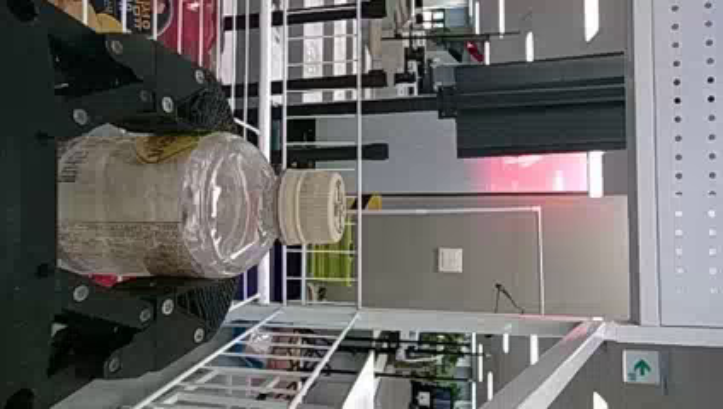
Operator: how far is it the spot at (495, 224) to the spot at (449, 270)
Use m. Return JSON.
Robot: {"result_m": 0.34}
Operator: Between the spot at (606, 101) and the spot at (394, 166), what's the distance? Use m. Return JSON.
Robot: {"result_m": 1.05}
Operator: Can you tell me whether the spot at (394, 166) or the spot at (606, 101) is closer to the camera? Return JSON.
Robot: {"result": "spot at (606, 101)"}
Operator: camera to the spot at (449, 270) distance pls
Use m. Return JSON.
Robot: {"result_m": 1.94}
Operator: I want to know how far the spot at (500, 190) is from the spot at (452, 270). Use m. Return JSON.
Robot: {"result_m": 0.49}
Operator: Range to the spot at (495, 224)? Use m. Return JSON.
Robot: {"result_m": 1.90}
